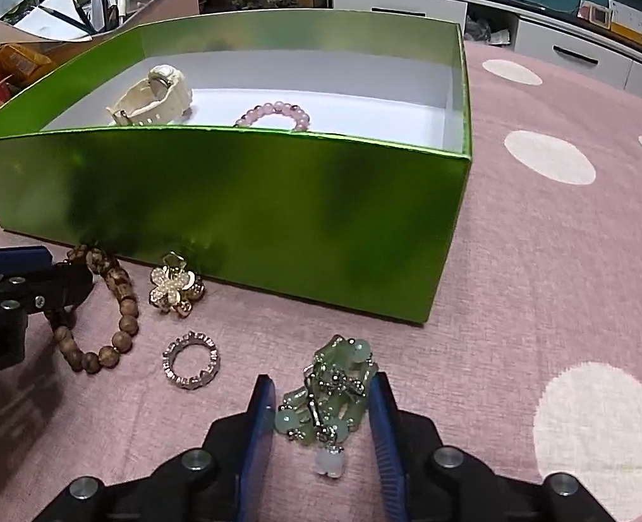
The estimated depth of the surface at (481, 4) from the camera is 139.1 cm.
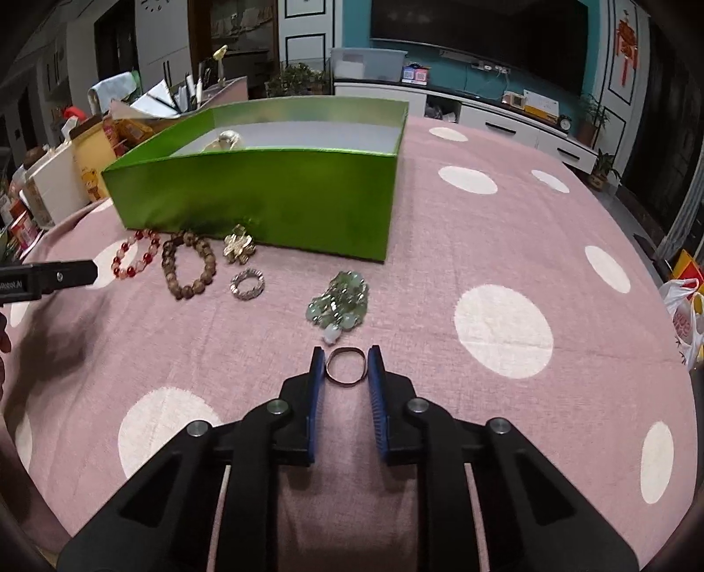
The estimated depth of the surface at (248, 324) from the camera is 14.8 cm.
